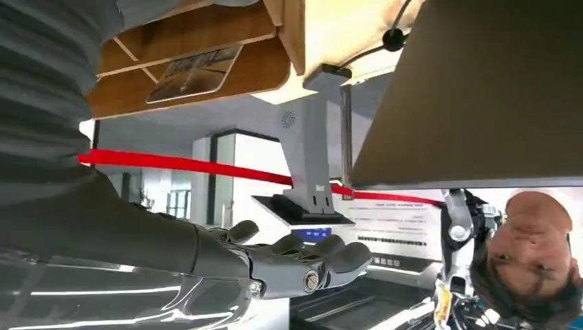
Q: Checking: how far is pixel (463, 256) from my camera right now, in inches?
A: 61.1
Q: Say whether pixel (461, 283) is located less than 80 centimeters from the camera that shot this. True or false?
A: false
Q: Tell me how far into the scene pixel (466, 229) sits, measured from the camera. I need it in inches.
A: 60.9
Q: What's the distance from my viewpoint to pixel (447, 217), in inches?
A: 68.4
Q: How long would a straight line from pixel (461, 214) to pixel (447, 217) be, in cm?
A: 17.1
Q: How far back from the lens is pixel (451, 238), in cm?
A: 165.3
